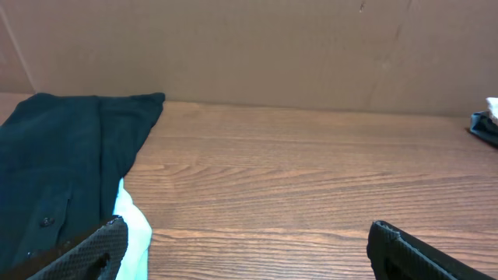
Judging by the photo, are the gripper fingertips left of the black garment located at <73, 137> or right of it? right
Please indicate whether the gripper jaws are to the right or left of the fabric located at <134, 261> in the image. right
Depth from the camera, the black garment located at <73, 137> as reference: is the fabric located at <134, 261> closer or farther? closer
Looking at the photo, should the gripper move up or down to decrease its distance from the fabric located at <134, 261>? down
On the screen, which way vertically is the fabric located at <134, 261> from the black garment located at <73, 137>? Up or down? down
